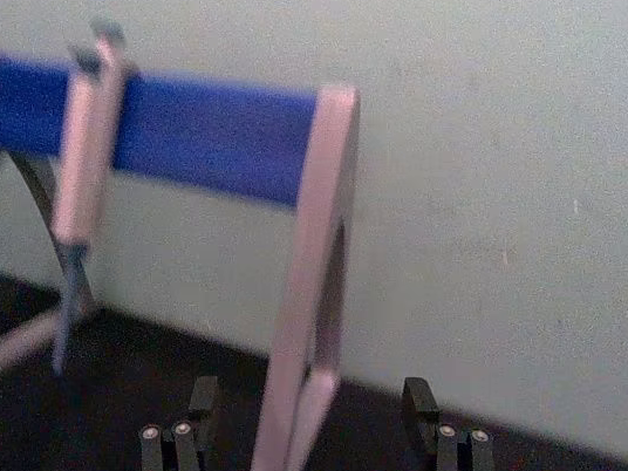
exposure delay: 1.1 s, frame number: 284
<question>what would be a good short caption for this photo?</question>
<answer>pipette-like tool hanging on a stand</answer>
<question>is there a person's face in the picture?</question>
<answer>no, there isn't</answer>
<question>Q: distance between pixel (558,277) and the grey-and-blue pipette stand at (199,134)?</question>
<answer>About 29.3 cm</answer>
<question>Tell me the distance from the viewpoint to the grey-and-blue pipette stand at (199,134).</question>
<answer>About 28.8 cm</answer>
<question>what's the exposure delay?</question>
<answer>1.1 s</answer>
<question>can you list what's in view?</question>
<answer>a frame with a blue crossbar, a pale pipette-like tool hanging on it, a plain wall, a dark surface and two dark gripper fingers.</answer>
